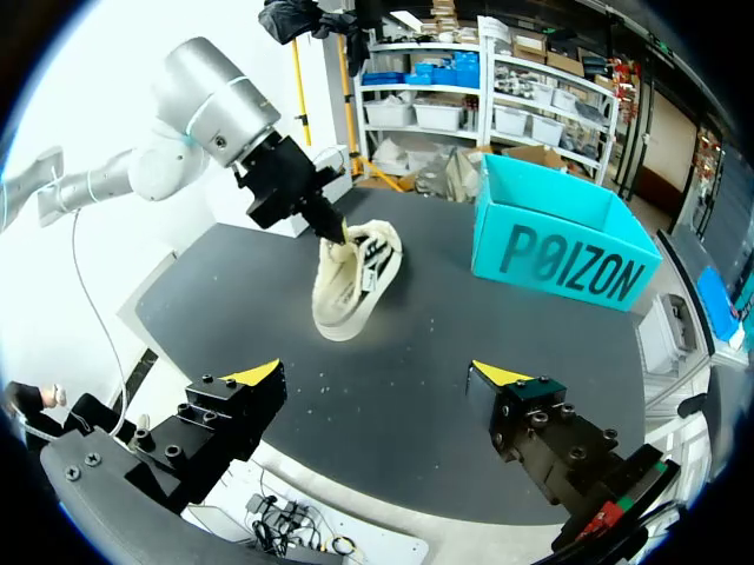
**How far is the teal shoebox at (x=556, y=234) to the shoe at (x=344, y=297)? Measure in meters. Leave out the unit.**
0.357

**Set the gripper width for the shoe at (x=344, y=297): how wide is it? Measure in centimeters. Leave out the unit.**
12.0

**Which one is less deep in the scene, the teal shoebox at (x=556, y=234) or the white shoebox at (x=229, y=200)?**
teal shoebox

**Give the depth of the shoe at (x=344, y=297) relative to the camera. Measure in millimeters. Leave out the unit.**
390

